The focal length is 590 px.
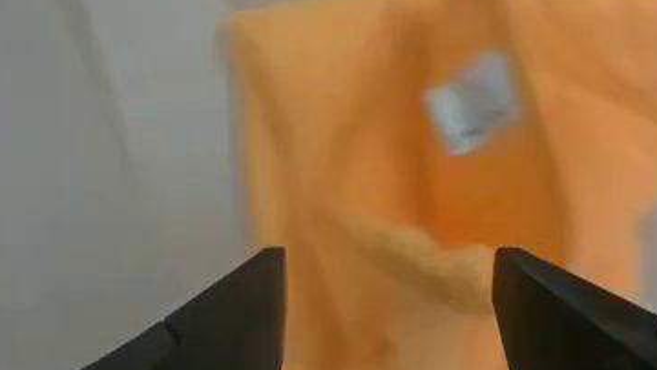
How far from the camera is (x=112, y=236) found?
0.18 metres

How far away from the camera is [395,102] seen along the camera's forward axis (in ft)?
0.58

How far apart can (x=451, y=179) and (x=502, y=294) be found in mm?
72

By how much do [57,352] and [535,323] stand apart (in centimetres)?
13.8

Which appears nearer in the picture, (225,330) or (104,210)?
(225,330)

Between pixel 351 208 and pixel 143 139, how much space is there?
6.7cm

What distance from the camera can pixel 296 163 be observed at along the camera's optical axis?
17.7cm

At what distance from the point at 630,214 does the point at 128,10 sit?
0.17 m

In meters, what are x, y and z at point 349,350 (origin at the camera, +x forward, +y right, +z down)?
(0.173, 0.006, 0.048)

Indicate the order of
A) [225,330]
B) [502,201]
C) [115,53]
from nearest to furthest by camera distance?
[225,330]
[502,201]
[115,53]

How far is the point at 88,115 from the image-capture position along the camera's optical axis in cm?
17.7

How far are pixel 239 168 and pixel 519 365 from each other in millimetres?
116

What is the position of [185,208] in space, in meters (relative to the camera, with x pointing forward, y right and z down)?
(0.183, -0.044, 0.007)

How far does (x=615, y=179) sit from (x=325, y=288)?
0.319ft

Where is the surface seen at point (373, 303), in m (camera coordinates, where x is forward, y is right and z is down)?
(0.167, 0.013, 0.033)

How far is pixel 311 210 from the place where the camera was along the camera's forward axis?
175mm

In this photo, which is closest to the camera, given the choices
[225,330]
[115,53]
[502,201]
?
[225,330]

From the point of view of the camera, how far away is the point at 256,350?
0.264 feet

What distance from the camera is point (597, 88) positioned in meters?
0.19

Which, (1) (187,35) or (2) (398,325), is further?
(1) (187,35)

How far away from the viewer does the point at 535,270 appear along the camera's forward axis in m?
0.09

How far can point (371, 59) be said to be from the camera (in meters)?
0.18

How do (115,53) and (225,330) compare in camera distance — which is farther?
(115,53)
